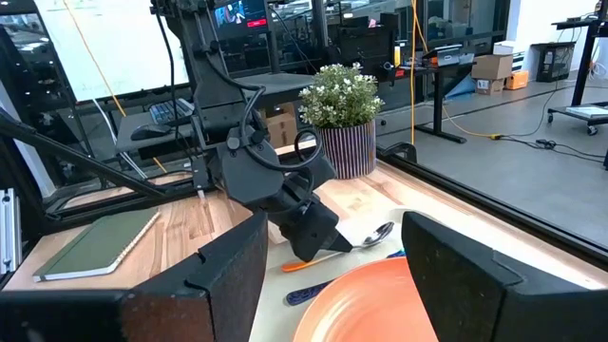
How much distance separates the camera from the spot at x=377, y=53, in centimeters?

Roughly 290.9 cm from the viewpoint.

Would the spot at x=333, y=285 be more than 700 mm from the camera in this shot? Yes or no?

no

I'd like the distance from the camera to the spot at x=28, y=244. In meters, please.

Around 0.632 m.

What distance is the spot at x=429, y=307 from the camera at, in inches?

It's about 3.4 in away.

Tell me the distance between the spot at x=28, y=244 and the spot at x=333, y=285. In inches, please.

About 26.3 in apart.

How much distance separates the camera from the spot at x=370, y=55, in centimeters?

292.8 cm from the camera.

